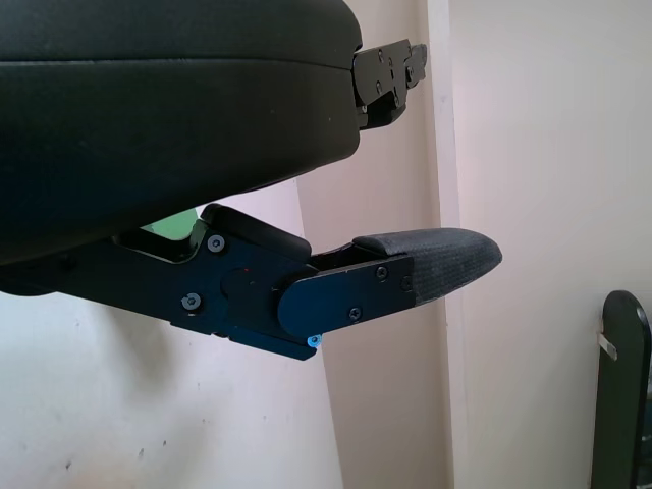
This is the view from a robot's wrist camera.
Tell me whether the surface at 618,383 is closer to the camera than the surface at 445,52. No
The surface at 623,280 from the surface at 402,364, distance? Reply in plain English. About 33.2 cm, straight-line.
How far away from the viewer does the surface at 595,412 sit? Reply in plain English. Estimated at 61.7 cm.
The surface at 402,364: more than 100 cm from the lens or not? No
